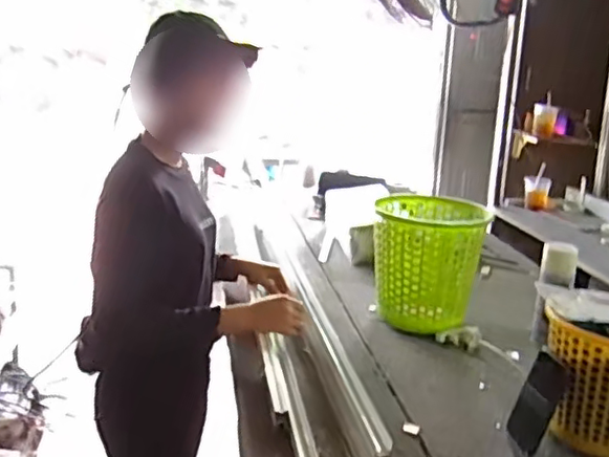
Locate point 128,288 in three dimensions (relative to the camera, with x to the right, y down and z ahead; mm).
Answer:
(-361, 123, 1360)

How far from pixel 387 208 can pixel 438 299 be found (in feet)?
0.814

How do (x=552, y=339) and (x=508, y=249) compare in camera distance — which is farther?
(x=508, y=249)

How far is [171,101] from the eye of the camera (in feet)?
4.621

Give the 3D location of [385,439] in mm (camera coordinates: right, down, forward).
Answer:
(117, 305, 952)

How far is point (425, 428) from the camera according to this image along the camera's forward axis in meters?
1.052

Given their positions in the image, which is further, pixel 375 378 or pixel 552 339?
pixel 375 378

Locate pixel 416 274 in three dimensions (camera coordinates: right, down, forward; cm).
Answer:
(23.6, 9.6, 136.8)

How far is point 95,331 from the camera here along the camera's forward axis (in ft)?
4.520

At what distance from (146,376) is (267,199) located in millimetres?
1226

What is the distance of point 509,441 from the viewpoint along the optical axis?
39.70 inches

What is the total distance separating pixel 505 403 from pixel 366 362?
265 mm

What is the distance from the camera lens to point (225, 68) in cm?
138.1

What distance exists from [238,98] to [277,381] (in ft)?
2.033

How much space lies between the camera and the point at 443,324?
1396 millimetres

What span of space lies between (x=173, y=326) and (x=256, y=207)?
1063mm

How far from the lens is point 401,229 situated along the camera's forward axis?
138.3 cm

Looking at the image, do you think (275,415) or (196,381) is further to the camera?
(196,381)

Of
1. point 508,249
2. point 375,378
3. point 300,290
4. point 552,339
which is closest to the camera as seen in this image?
point 552,339

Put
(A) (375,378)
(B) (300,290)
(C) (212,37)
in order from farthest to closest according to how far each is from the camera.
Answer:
(B) (300,290), (C) (212,37), (A) (375,378)

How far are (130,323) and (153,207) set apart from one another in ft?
0.876

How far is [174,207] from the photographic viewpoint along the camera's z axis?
132.4 cm

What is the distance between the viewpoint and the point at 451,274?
4.503 feet
